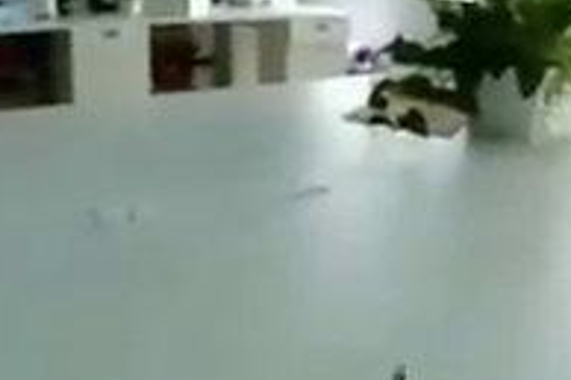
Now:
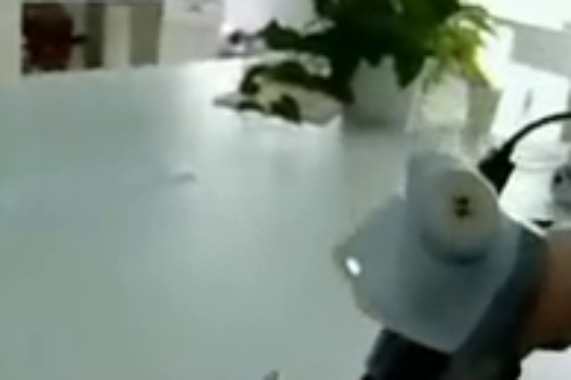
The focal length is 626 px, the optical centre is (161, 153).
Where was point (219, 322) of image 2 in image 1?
[349, 325]
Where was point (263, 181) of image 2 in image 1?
[391, 192]
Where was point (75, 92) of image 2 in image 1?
[203, 110]
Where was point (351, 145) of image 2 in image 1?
[477, 157]
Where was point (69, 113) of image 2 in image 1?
[197, 130]
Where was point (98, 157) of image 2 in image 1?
[232, 171]
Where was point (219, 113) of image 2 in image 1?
[348, 128]
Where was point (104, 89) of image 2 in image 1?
[233, 107]
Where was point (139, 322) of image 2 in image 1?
[273, 324]
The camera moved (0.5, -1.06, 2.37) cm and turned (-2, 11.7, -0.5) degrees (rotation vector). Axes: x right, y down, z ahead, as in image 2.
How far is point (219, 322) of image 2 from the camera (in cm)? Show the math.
In image 1: (349, 325)
Lens distortion: too large to triangulate
Estimated depth: about 48.1 cm
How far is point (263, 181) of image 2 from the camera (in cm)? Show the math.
In image 1: (391, 192)
Lens distortion: too large to triangulate
Estimated depth: about 77.3 cm
